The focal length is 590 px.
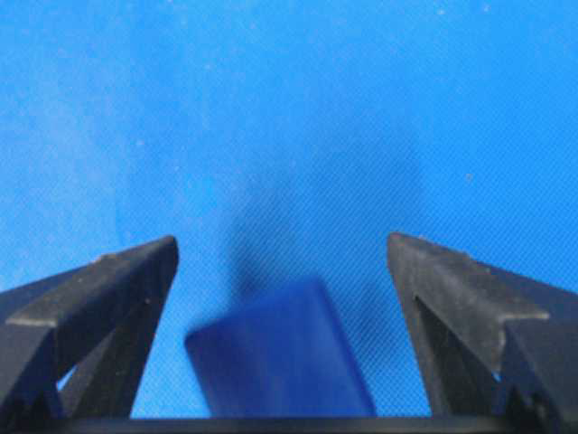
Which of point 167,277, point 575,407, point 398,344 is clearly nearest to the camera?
point 575,407

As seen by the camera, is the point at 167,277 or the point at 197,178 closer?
the point at 167,277

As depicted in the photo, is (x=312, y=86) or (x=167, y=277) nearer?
(x=167, y=277)

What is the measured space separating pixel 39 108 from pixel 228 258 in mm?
86

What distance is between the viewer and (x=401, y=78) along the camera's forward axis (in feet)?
0.677

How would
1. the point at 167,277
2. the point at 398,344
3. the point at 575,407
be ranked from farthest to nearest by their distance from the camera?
the point at 398,344, the point at 167,277, the point at 575,407

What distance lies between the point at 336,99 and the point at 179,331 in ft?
0.316

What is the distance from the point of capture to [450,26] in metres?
0.207

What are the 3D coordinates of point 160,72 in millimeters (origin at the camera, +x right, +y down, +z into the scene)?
(-44, -54, 209)

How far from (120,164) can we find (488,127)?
0.128 metres

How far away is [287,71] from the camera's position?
209 millimetres

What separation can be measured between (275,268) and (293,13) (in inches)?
3.61

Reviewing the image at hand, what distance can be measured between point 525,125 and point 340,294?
8.7 cm

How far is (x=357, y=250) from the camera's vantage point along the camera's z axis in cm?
20.1

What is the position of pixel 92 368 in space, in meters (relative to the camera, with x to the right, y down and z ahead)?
(-0.040, 0.030, 0.123)

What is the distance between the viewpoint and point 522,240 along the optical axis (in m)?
0.199

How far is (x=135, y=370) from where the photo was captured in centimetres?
13.0

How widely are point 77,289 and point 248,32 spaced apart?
134 mm

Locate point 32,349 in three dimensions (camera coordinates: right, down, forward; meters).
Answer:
(-0.036, 0.018, 0.084)

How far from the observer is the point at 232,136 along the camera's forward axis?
0.207 metres

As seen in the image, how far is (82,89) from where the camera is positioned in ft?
0.682

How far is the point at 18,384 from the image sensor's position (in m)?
0.080
